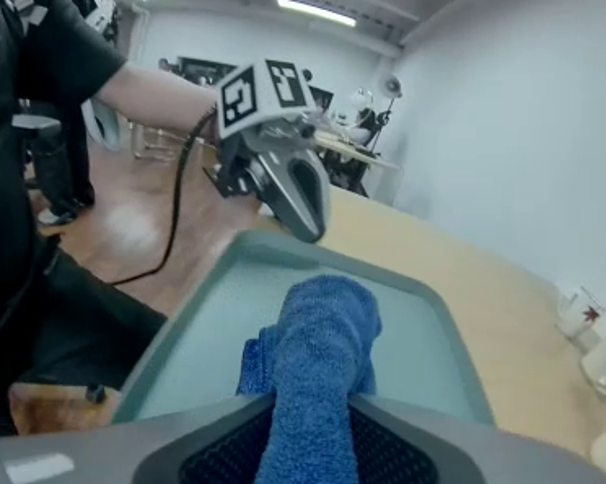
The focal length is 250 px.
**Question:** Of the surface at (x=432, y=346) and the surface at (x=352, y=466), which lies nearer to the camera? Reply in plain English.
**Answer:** The surface at (x=352, y=466), it seems.

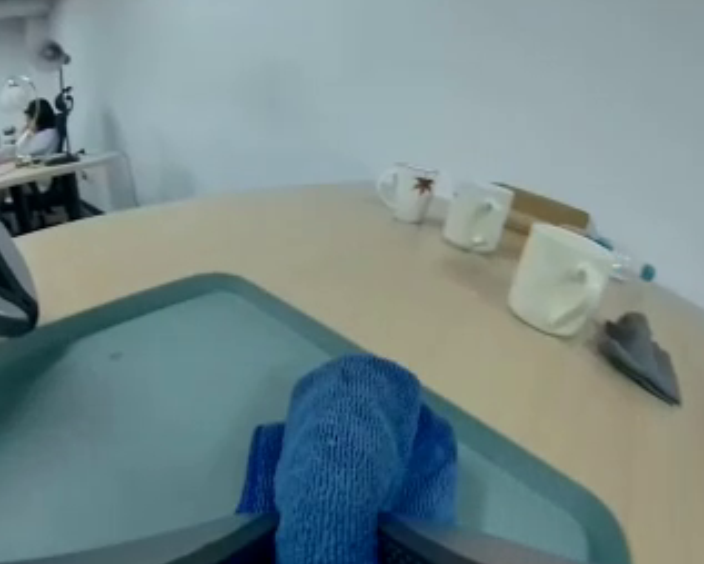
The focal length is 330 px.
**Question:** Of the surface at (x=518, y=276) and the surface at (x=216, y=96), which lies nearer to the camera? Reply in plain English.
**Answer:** The surface at (x=518, y=276), it seems.

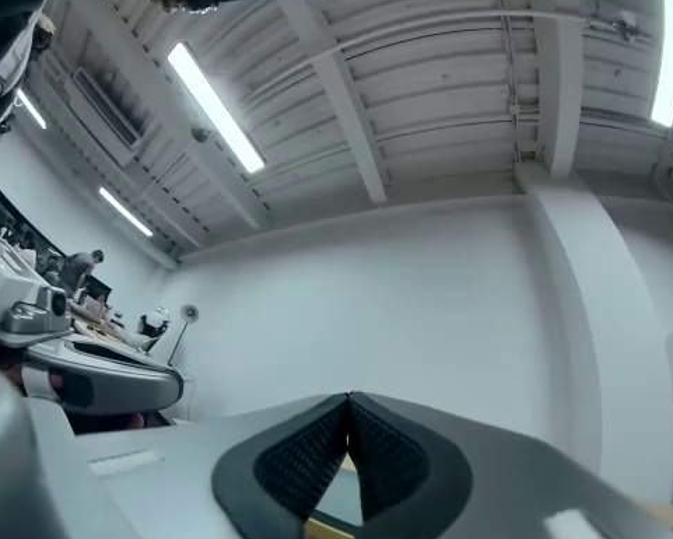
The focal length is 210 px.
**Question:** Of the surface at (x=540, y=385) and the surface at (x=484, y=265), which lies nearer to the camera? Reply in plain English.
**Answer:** The surface at (x=540, y=385), it seems.

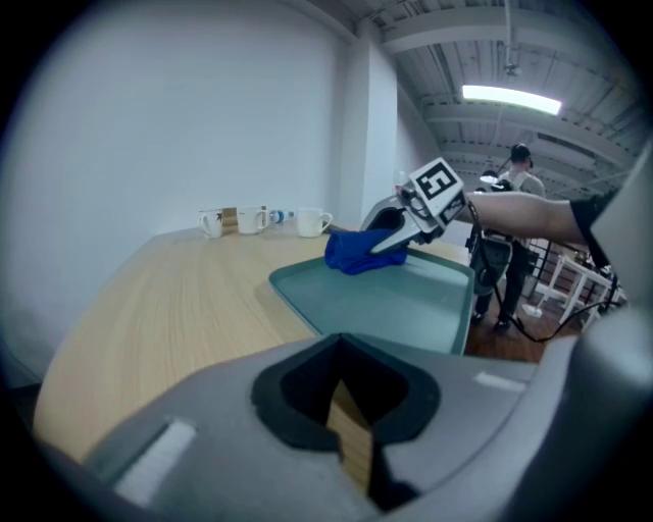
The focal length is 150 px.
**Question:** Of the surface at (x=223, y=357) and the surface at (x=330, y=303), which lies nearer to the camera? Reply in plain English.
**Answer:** The surface at (x=223, y=357), it seems.

